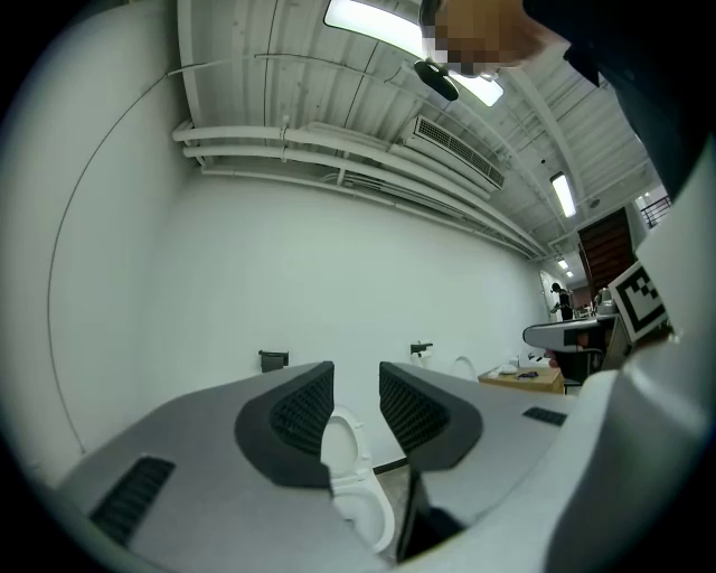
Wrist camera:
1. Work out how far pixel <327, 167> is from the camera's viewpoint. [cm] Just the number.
158.8
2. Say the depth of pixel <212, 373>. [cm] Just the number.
81.5
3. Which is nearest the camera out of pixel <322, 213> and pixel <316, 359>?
pixel <316, 359>
